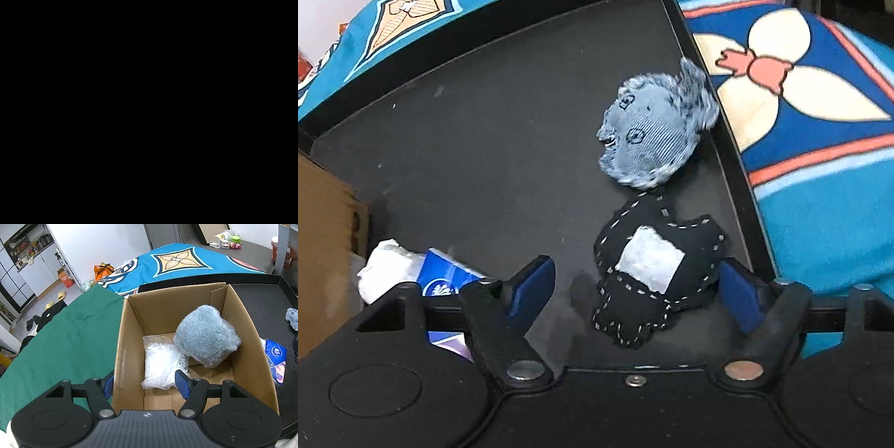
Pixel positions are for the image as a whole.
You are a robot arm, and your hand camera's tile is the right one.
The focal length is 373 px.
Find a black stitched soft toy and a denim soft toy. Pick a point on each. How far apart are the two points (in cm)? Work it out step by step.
Black stitched soft toy: pixel (655, 269), depth ≈ 14.4 cm
Denim soft toy: pixel (655, 134), depth ≈ 17.1 cm
Offset across the image ≈ 5.6 cm
Depth offset = 17.1 - 14.4 = 2.7 cm
Straight-line distance = √(offset across the image² + depth offset²) = √(5.6² + 2.7²) = 6.2 cm
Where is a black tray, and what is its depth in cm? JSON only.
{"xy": [476, 144], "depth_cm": 22.0}
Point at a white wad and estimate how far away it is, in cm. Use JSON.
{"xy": [386, 269], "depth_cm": 16.2}
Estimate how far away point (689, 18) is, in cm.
22.9
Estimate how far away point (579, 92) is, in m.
0.218
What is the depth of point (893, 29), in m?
0.449
